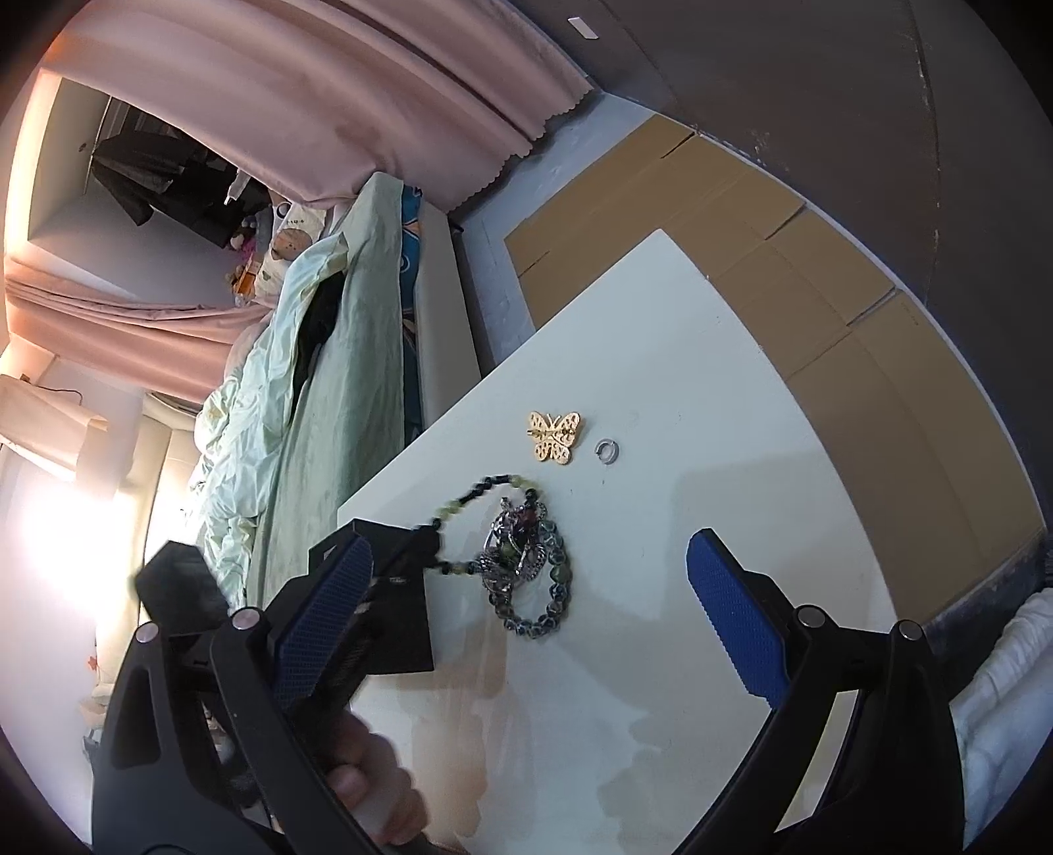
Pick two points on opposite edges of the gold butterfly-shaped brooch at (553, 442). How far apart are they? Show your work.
Real span: about 2.5 cm
Edges: (553, 460), (554, 419)
Span in the image = sqrt((554 - 553)^2 + (460 - 419)^2) = 41 px
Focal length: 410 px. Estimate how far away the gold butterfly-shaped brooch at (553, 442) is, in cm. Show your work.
Distance from the camera = focal length * real span / span in the image = 410 * 2.5 / 41 = 25.0 cm
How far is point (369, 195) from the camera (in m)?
1.111
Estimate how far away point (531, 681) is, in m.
0.198
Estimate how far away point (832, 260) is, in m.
0.517
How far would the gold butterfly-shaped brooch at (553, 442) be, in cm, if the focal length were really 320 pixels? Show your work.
Distance from the camera = focal length * real span / span in the image = 320 * 2.5 / 41 = 19.5 cm
